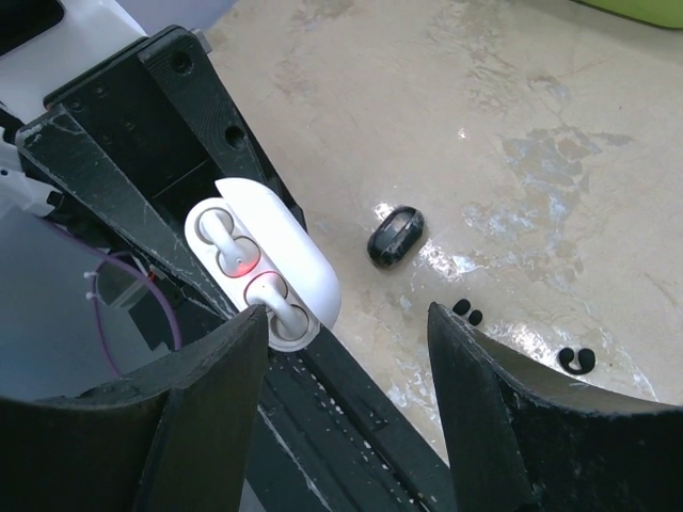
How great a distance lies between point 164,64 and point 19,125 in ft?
0.507

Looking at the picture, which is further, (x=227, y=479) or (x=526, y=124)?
(x=526, y=124)

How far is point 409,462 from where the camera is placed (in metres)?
0.364

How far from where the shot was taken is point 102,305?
0.513m

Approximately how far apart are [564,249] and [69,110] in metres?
0.378

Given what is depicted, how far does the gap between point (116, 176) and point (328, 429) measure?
305 millimetres

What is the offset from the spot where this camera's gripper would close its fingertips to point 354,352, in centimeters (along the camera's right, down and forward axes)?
(0.6, 7.0, 25.9)

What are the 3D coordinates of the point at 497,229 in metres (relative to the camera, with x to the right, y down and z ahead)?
(0.143, -0.032, 0.405)

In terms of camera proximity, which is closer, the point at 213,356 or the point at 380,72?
the point at 213,356

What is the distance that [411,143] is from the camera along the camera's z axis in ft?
1.531

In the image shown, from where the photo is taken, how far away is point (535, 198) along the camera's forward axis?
0.404 m

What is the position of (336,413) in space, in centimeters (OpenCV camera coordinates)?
(-1.2, 14.1, 39.2)

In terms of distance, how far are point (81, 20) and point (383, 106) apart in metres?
0.381

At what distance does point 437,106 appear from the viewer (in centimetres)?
47.3

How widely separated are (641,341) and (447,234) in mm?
187

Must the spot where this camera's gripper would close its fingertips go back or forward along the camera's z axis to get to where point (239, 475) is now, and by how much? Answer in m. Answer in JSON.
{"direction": "back", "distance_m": 0.039}

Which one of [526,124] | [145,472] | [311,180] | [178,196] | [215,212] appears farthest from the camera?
[311,180]

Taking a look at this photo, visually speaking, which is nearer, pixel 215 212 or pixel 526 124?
pixel 215 212

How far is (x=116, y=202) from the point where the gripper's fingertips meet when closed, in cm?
9.6

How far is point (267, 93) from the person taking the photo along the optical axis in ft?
1.835

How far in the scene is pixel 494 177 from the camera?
42.4cm

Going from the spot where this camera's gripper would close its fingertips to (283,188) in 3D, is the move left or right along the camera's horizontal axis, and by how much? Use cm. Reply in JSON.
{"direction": "left", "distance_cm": 3.2}

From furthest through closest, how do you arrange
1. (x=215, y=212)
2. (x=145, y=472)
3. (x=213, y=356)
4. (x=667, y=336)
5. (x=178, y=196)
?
(x=667, y=336), (x=178, y=196), (x=215, y=212), (x=213, y=356), (x=145, y=472)

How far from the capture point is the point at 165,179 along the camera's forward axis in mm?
186

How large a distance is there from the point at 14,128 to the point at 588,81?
0.493m

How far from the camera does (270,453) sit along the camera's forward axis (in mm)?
393

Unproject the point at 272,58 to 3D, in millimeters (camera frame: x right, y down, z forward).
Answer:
(-107, -284, 579)
